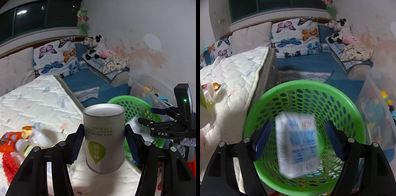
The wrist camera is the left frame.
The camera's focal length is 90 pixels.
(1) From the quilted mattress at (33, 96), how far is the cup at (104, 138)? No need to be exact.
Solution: 38 cm
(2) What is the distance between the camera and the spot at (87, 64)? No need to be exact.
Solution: 126 cm
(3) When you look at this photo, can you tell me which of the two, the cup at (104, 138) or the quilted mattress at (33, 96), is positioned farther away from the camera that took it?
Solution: the quilted mattress
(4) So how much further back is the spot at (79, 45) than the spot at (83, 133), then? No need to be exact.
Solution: 102 cm
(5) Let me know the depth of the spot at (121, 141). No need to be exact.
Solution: 10 cm
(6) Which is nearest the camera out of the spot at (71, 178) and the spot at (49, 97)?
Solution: the spot at (71, 178)
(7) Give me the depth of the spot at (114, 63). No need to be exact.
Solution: 92 cm
